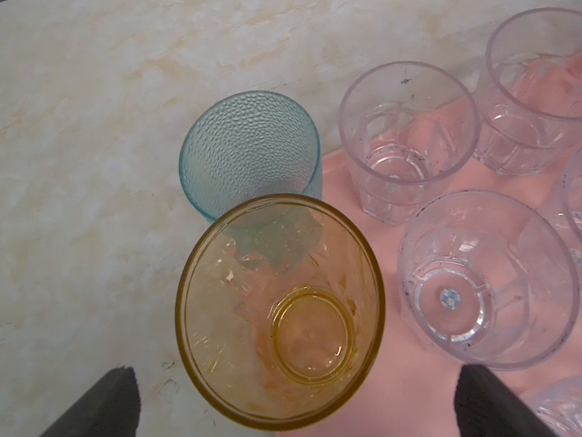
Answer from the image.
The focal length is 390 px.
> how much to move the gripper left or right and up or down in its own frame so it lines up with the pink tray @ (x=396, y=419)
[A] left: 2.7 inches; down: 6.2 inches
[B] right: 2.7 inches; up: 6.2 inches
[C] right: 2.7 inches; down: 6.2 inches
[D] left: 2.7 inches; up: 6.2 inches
C
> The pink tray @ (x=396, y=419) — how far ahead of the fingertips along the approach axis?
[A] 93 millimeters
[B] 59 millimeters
A
